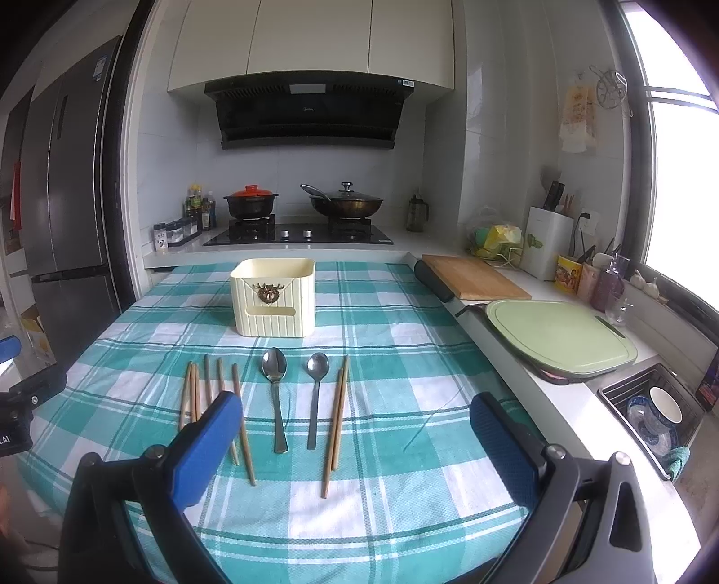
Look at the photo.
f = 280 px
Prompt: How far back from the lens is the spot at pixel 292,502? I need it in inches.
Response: 9.4

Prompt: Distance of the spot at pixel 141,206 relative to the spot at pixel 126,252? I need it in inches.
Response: 7.4

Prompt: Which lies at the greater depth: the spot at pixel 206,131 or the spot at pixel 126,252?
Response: spot at pixel 206,131

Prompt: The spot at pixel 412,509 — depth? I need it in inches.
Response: 9.3

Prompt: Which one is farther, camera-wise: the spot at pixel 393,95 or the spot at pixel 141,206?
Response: spot at pixel 393,95

